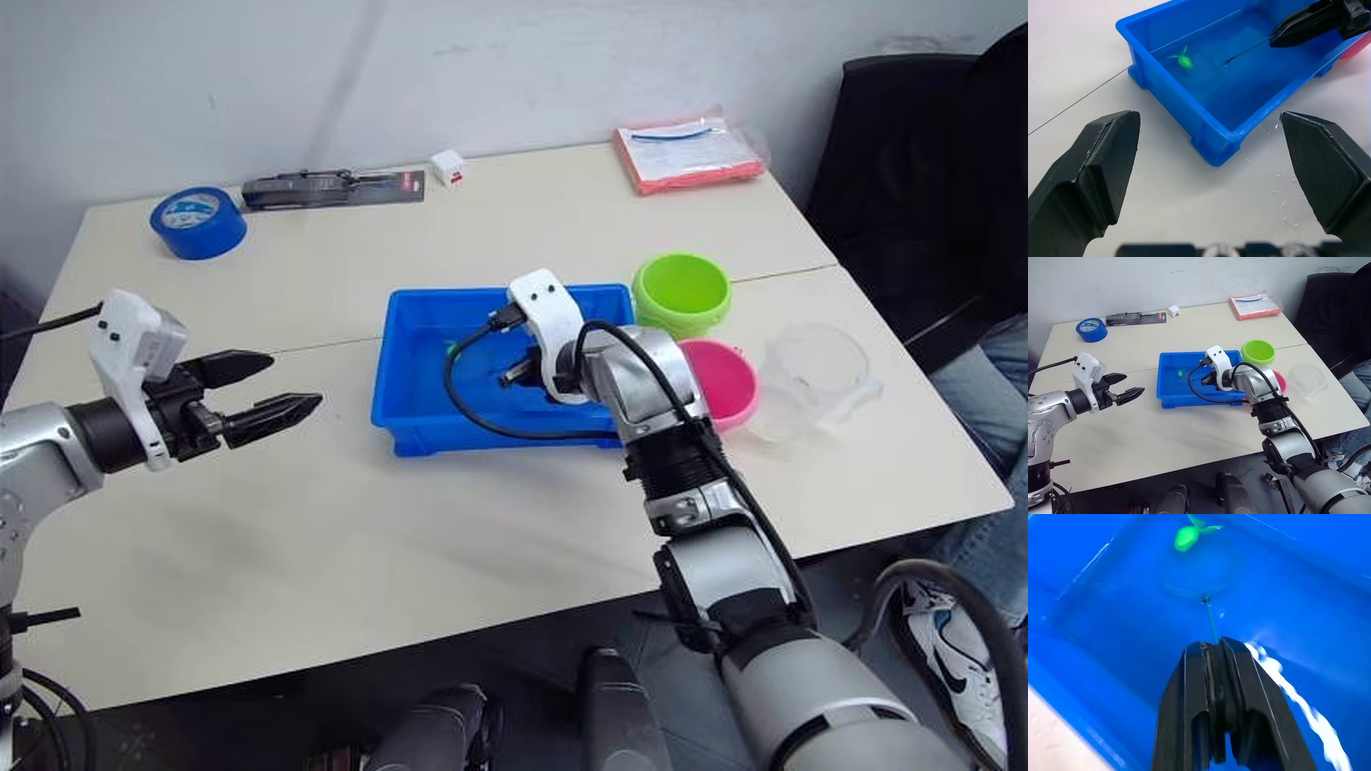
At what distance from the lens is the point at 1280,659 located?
14.4cm

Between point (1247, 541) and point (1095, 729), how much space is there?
0.163m

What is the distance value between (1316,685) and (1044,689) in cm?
15.3

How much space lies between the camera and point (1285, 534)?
0.162m

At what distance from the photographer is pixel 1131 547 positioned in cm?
17.8

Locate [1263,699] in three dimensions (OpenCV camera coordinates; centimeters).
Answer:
(1.8, 1.6, 5.8)

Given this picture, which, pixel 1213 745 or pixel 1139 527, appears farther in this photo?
pixel 1139 527

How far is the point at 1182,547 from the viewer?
166 mm

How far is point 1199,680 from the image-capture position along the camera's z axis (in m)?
0.062

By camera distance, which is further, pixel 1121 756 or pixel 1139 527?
pixel 1139 527

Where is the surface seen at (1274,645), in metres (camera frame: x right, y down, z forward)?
(0.052, 0.003, 0.147)

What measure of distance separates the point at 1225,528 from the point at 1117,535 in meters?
0.092

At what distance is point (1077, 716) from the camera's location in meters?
0.087

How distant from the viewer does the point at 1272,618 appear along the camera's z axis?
0.152 meters

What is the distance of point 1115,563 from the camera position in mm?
177

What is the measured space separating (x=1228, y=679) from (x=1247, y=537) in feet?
0.465

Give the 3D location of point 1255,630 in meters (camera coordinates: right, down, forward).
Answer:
(0.040, -0.008, 0.151)

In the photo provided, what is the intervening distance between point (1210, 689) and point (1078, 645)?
5.44 inches

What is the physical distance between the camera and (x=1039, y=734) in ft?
0.551

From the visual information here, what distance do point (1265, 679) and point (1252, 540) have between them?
0.458 ft

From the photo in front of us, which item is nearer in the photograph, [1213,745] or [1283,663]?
[1213,745]
